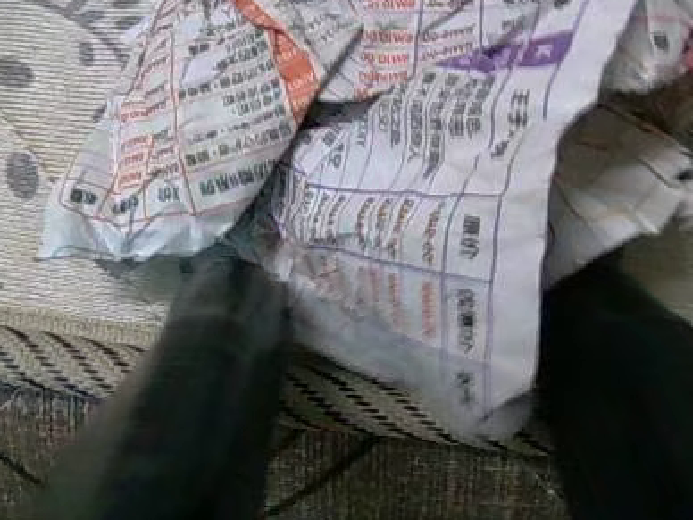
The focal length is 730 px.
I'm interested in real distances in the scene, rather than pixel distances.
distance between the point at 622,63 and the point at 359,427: 5.3 cm.
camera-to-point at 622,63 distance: 8.4 cm.
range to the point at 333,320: 9.5 cm.
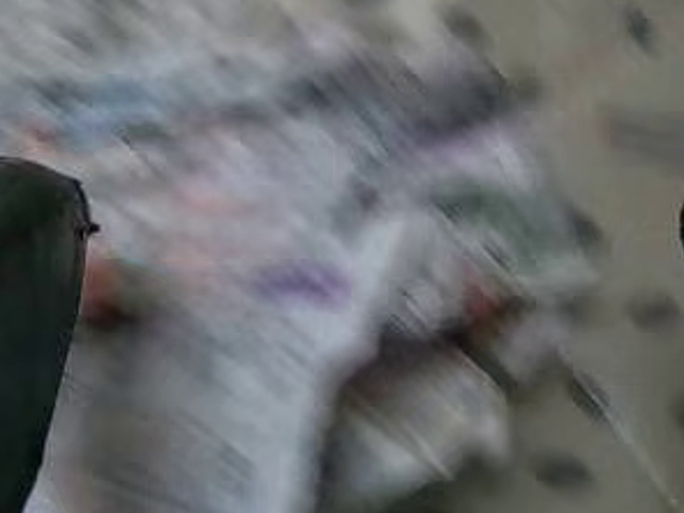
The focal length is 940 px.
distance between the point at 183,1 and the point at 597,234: 7.4 cm.
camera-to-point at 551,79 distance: 15.1 cm.
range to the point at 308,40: 14.7 cm.
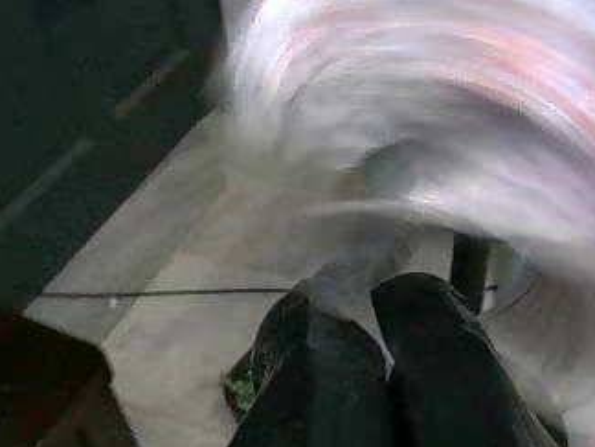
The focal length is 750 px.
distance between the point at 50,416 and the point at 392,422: 46.6 cm.
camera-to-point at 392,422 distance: 6.7 cm.
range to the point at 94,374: 51.1 cm.
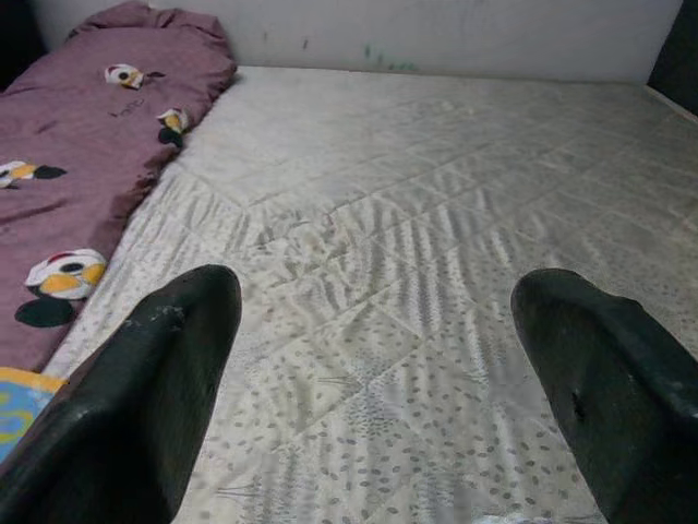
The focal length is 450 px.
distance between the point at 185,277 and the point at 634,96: 146.0 cm.
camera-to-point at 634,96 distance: 120.9 cm.
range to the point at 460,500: 37.9 cm.
